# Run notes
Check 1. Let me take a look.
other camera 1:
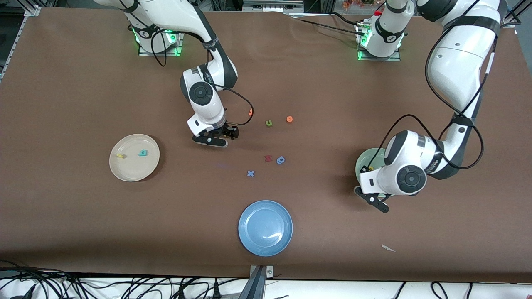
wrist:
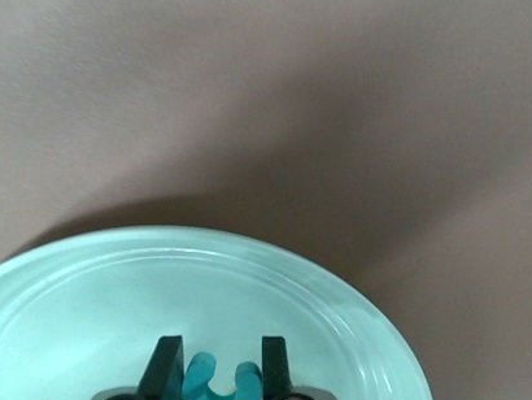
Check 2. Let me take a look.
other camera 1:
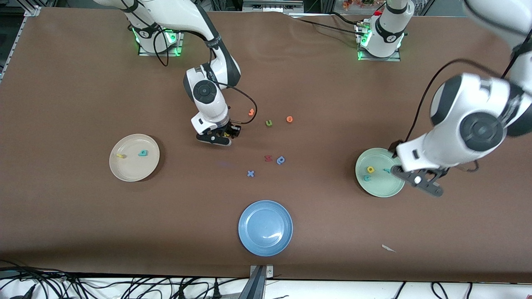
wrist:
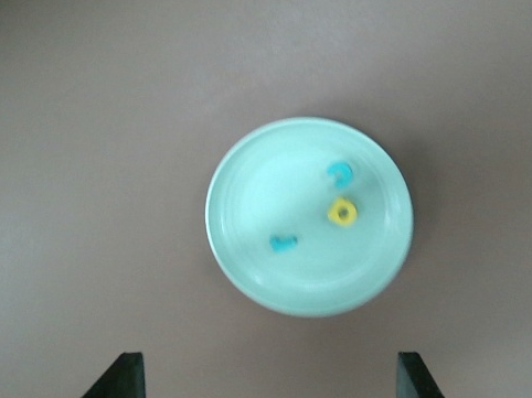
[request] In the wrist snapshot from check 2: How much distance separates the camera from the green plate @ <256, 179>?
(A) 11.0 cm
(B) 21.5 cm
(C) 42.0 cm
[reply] (C) 42.0 cm
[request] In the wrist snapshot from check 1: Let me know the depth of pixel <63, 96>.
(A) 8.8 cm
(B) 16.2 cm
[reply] (B) 16.2 cm
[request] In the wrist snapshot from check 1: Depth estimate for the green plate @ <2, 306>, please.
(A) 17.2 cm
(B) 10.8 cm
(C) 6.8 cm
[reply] (A) 17.2 cm
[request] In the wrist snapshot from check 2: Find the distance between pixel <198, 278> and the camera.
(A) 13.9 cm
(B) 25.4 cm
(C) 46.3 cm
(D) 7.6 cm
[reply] (C) 46.3 cm
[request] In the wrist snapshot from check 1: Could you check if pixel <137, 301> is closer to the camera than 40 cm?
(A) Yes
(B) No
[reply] (A) Yes
